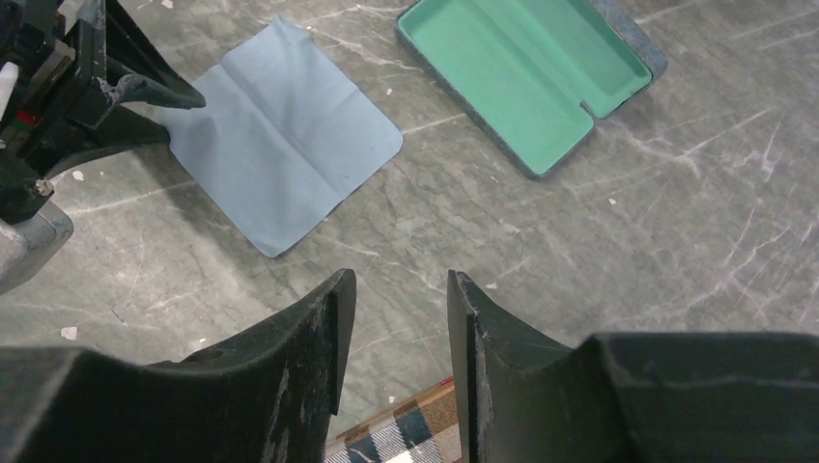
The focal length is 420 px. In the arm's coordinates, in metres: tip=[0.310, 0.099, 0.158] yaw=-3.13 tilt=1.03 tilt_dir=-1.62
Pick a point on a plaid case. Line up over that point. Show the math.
Plaid case: at (410, 434)
Spot straight below the gripper: (389, 289)
Error right in the image ≈ 0.014 m
Error up in the image ≈ -0.087 m
Image right, in the arm's axes = (cos(yaw), sin(yaw)) = (cos(-3.13), sin(-3.13)) = (-1.000, -0.012)
Image up, in the arm's axes = (-sin(yaw), cos(yaw)) = (0.012, -1.000)
Move = error right × image right + error up × image up = 0.014 × (-1.000, -0.012) + (-0.087) × (0.012, -1.000) = (-0.015, 0.087) m
Target = tip + move = (0.310, 0.099) + (-0.015, 0.087) = (0.295, 0.186) m
Length of the move = √((-0.015)² + 0.087²) = 0.088 m
Lined up to begin with (within 0.02 m)? 0.088 ≥ 0.02, so no
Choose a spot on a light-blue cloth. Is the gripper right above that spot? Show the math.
Light-blue cloth: at (288, 140)
Spot straight below the gripper: (389, 289)
Error right in the image ≈ -0.075 m
Error up in the image ≈ 0.108 m
Image right, in the arm's axes = (cos(yaw), sin(yaw)) = (cos(-3.13), sin(-3.13)) = (-1.000, -0.012)
Image up, in the arm's axes = (-sin(yaw), cos(yaw)) = (0.012, -1.000)
Move = error right × image right + error up × image up = -0.075 × (-1.000, -0.012) + 0.108 × (0.012, -1.000) = (0.076, -0.107) m
Target = tip + move = (0.310, 0.099) + (0.076, -0.107) = (0.386, -0.008) m
Length of the move = √(0.076² + (-0.107)²) = 0.131 m
Lined up (within 0.02 m)? 0.131 ≥ 0.02, so no
